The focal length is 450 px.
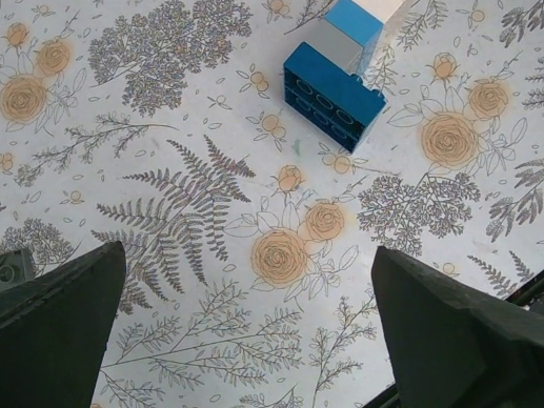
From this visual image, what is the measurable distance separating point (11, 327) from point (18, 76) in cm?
33.6

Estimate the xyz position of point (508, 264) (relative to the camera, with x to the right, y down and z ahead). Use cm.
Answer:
(16.1, 4.1, 31.3)

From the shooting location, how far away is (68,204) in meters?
0.335

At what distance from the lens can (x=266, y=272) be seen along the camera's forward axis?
32.1 cm

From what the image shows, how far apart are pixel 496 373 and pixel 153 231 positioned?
0.919ft

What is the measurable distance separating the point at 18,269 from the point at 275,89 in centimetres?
23.1

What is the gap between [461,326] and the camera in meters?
0.091

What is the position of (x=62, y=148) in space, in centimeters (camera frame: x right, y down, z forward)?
(-16.2, -4.3, 34.1)

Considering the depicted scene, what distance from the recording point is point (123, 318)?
0.321 metres

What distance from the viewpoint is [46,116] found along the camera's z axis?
13.60 inches

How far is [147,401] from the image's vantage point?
312mm

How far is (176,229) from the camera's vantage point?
0.328m

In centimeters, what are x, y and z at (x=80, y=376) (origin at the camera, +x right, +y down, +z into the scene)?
(-4.9, 4.4, 11.3)

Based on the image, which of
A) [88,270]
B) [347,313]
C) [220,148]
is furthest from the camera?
[220,148]

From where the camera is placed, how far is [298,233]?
1.060ft

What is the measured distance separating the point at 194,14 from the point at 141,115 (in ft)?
0.296

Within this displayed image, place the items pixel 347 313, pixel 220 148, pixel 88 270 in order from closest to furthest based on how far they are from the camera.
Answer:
pixel 88 270 → pixel 347 313 → pixel 220 148

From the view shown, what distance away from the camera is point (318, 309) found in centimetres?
31.5

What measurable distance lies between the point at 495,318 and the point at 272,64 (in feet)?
0.945

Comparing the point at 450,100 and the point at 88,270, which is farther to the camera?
the point at 450,100

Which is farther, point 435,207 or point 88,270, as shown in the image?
point 435,207

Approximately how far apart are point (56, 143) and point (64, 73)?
0.058m

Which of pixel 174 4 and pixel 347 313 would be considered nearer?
pixel 347 313
